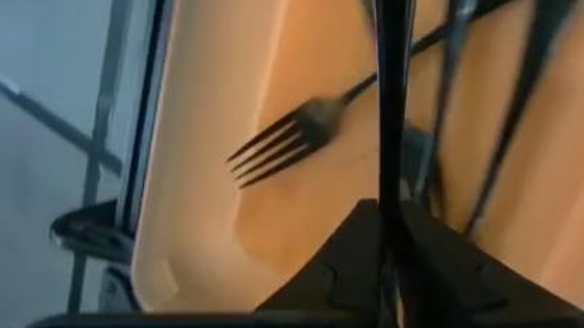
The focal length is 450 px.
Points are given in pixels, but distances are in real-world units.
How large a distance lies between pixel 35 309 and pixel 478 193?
100.55 inches

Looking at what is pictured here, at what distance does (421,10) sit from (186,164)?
0.469 feet

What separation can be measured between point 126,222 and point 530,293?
11.74 inches

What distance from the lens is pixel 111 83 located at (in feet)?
5.594

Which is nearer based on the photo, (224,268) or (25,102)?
(224,268)

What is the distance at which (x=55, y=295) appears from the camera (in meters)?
2.188

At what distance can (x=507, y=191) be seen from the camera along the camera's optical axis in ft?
0.646

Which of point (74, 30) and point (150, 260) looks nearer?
point (150, 260)

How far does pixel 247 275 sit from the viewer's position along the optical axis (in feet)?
0.921

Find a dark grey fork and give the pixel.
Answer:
[389, 66]

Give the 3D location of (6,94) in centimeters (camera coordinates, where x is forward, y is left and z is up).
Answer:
(204.9, 119.8, 30.0)

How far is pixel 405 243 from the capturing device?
0.281ft

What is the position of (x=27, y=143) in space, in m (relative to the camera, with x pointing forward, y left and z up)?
(2.043, 1.105, 0.092)

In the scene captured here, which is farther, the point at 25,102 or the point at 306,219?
the point at 25,102

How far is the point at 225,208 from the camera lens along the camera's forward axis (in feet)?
0.921

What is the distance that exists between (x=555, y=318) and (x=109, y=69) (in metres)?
1.823

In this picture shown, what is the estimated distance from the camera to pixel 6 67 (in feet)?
6.682

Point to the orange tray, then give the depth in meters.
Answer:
(246, 150), 0.262 meters

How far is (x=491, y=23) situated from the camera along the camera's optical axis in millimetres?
185
